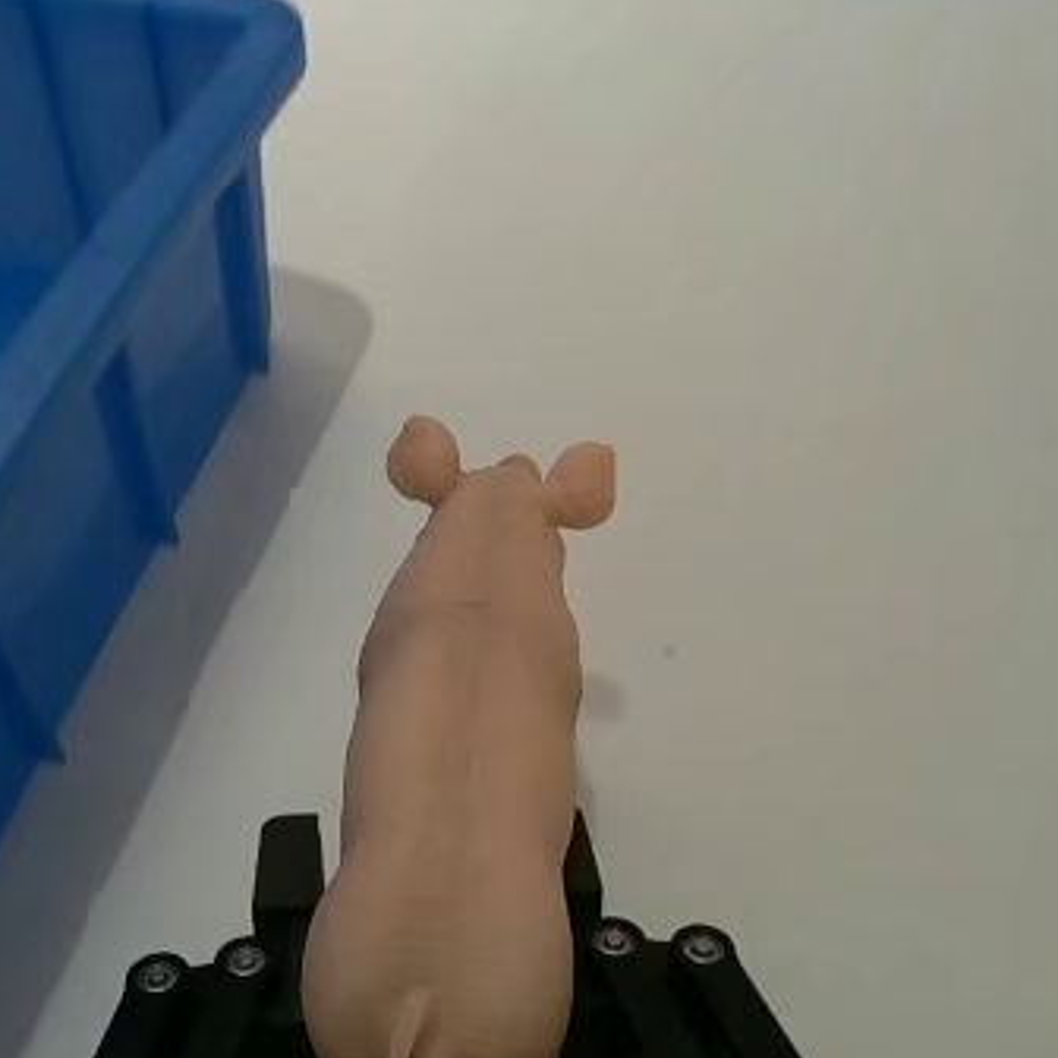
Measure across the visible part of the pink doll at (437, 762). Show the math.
Physical size ≈ 2.8 cm
Opposite edges: (347, 748), (577, 784)
Apparent size = √((577 - 347)² + (784 - 748)²) = 233 px
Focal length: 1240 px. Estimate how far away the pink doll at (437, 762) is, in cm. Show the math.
Distance = focal length · physical size / apparent size = 1240 · 2.8 / 233 = 14.9 cm
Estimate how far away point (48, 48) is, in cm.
23.2
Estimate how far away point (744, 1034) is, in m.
0.135
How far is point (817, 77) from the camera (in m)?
0.330
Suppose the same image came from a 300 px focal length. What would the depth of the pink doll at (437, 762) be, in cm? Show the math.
Distance = focal length · physical size / apparent size = 300 · 2.8 / 233 = 3.6 cm
